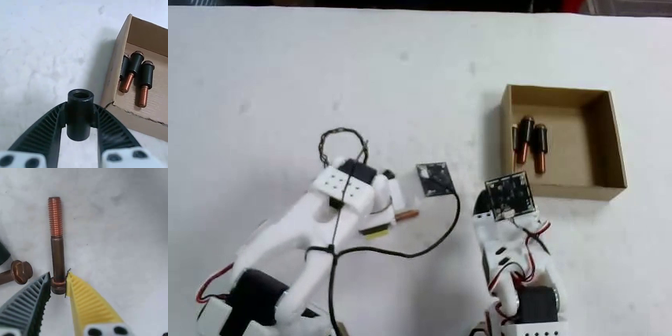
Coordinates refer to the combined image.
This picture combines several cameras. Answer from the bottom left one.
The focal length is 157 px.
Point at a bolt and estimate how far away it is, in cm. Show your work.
Position in the image: (56, 238)
Endpoints: (55, 197), (59, 294)
Span in the image = sqrt((59 - 55)^2 + (294 - 197)^2) = 97 px
True span ≈ 7.5 cm
Distance from the camera = focal length * true span / span in the image = 157 * 7.5 / 97 = 12.1 cm
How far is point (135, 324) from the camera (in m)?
0.155
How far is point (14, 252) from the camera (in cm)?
13.9
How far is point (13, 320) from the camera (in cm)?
8.2
